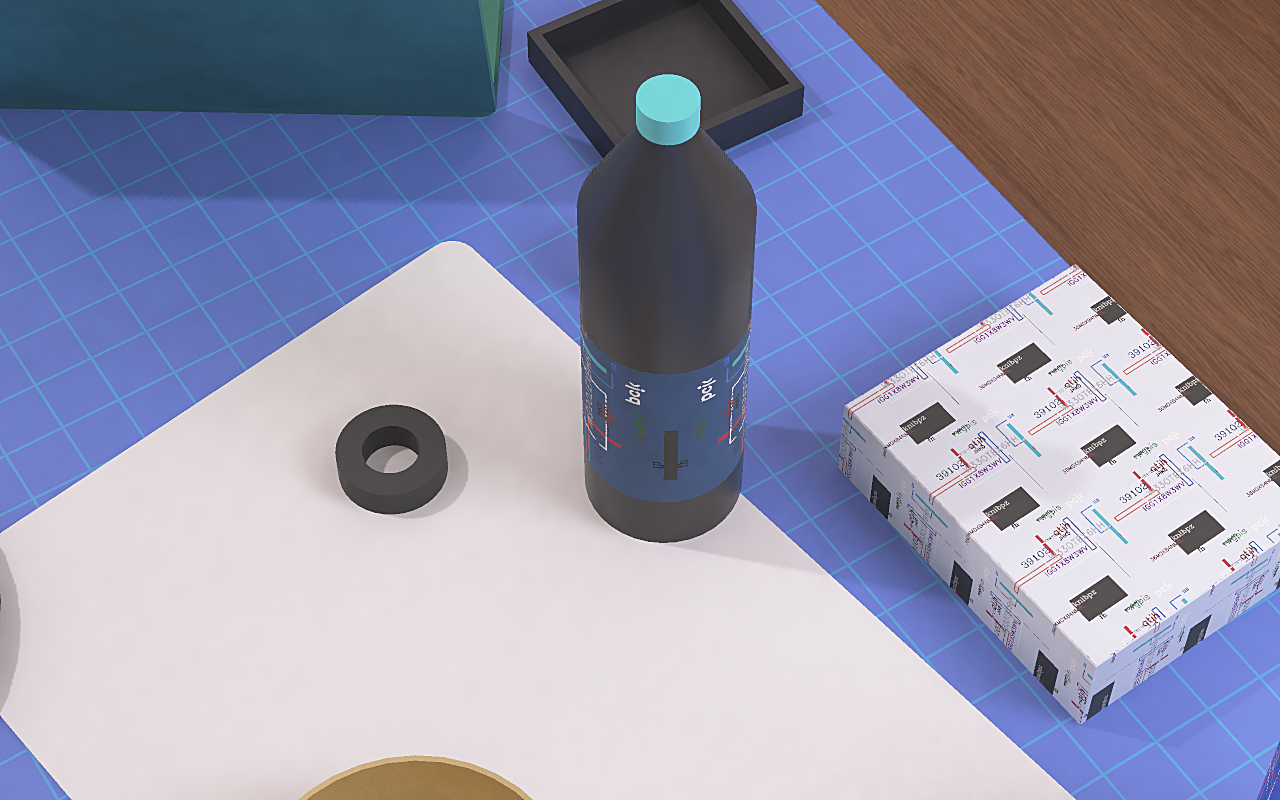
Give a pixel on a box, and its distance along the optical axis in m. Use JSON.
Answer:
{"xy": [1073, 489], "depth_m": 1.423}

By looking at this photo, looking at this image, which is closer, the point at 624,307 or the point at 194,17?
the point at 624,307

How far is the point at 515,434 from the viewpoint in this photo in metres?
1.516

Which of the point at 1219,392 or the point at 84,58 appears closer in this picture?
the point at 84,58

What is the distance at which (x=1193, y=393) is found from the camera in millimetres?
1460

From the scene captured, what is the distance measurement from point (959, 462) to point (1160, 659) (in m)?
0.147

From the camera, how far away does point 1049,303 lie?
1.496 metres

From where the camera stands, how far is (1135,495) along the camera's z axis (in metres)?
1.420

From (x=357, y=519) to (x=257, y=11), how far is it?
293 millimetres

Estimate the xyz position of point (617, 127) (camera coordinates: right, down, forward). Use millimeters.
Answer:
(-14, -167, 1650)

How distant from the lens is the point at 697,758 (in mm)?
1395

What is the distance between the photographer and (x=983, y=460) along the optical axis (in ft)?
4.703

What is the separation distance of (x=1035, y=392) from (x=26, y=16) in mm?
608

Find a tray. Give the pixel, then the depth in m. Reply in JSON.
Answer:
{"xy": [664, 40], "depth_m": 1.693}

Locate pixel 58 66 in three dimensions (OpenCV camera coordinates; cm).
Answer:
(-34.6, -19.8, 159.9)

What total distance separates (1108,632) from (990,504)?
0.313 ft

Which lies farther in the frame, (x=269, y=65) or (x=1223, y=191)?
(x=1223, y=191)

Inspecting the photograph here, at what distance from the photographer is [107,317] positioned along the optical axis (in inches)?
61.69

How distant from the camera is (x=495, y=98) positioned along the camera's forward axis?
1.650 meters
